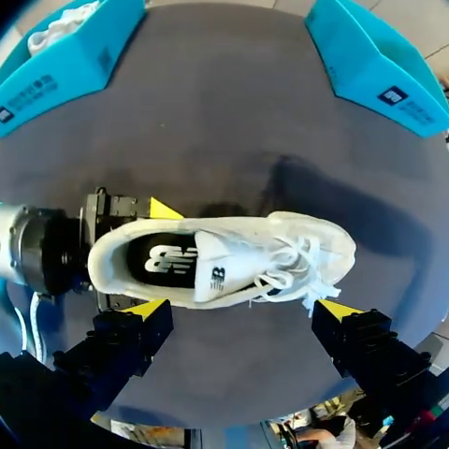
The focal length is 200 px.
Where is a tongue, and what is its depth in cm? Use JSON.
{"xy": [228, 266], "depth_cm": 14.6}
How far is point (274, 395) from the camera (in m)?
0.26
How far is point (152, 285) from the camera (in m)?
0.18
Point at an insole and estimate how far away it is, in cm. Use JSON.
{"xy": [160, 259], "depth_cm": 19.2}
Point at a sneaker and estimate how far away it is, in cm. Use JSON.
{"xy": [284, 256], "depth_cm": 16.5}
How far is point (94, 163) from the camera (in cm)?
20.6
